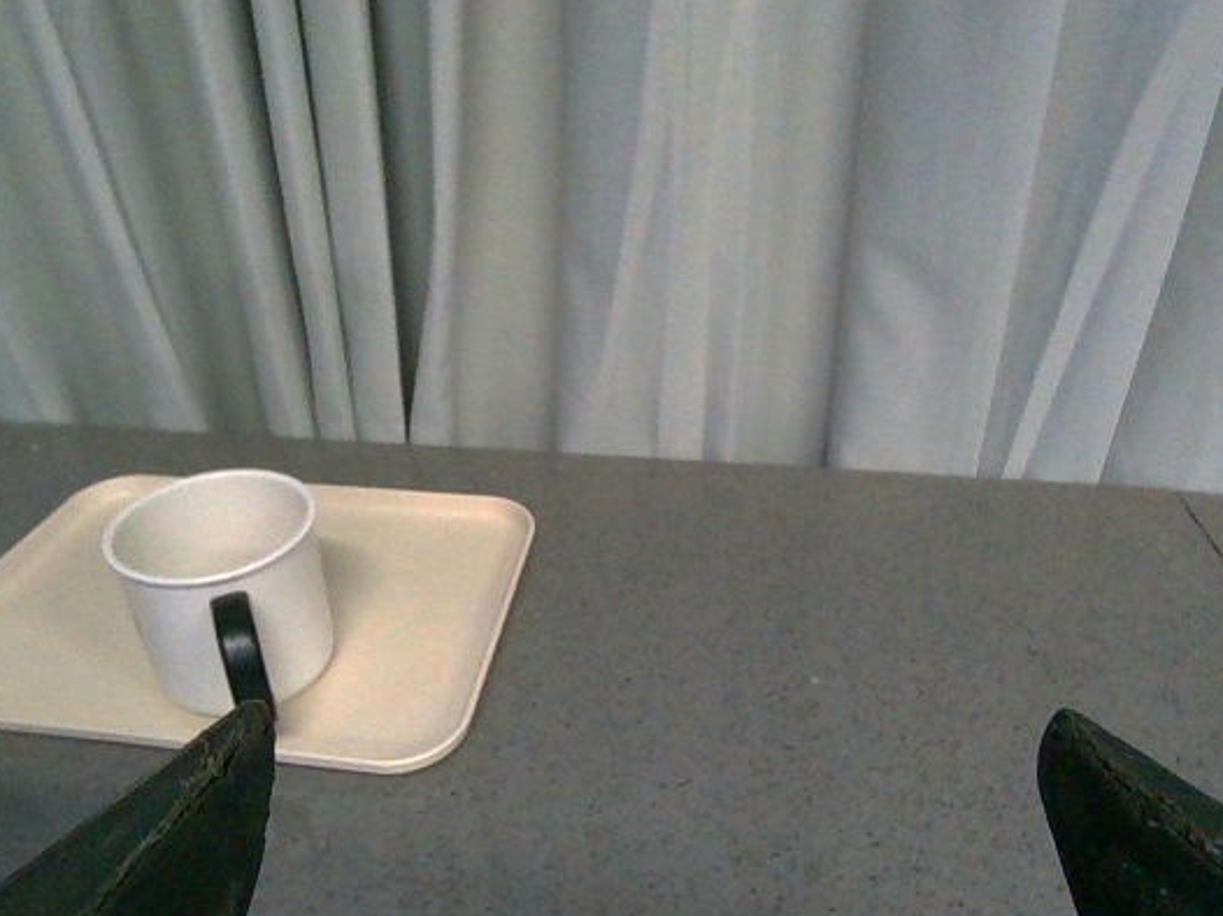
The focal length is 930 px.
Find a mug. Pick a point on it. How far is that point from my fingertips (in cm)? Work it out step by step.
Where the fingertips would meet: pixel (654, 735), depth ~ 10.0 cm
Mug: pixel (226, 580), depth ~ 39.1 cm
Forward = object depth - fingertip depth = 39.1 - 10.0 = 29.1 cm
Right of the fingertips ~ -15.8 cm
Down from the fingertips ~ 0.0 cm
Total distance = sqrt(forward**2 + right**2 + down**2) = sqrt(29.1**2 + (-15.8)**2 + 0.0**2) = 33.1 cm
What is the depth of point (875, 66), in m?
0.500
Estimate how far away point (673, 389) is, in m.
0.620
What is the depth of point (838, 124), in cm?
53.7
